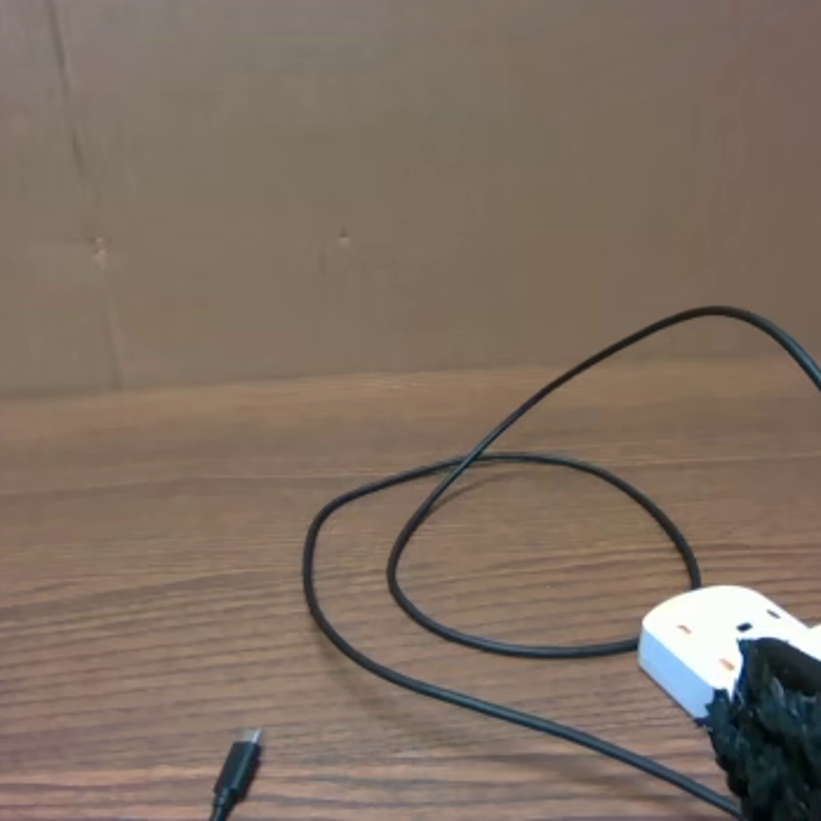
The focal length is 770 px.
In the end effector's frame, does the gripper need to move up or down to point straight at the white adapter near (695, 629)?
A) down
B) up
A
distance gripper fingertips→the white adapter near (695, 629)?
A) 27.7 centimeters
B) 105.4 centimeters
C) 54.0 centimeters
A
